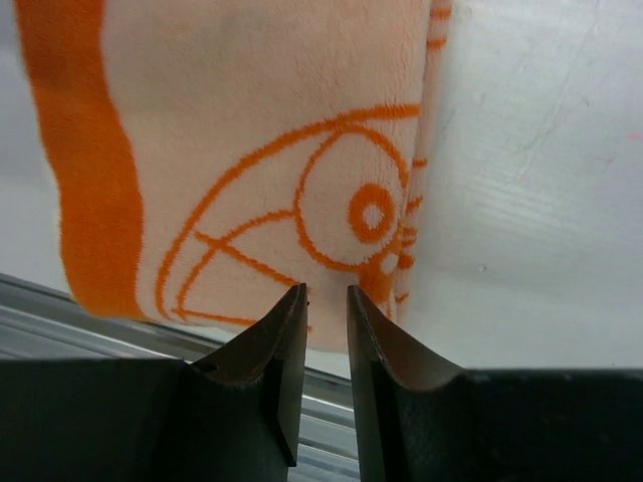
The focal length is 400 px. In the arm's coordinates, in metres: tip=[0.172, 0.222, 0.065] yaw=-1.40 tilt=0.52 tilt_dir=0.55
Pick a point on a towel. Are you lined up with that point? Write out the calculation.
Towel: pixel (237, 145)
Going straight down, the gripper lands at: (338, 266)
Gap right in the image ~ -0.044 m
Gap up in the image ~ 0.049 m
Image right, in the arm's axes = (cos(yaw), sin(yaw)) = (cos(-1.40), sin(-1.40)) = (0.170, -0.985)
Image up, in the arm's axes = (-sin(yaw), cos(yaw)) = (0.985, 0.170)
Move = gap right * image right + gap up * image up = -0.044 * (0.170, -0.985) + 0.049 * (0.985, 0.170) = (0.041, 0.052) m
Goal = tip + move = (0.172, 0.222) + (0.041, 0.052) = (0.213, 0.274) m
Distance to move = sqrt(0.041**2 + 0.052**2) = 0.066 m
Lined up (within 0.02 m)? 0.066 >= 0.02, so no
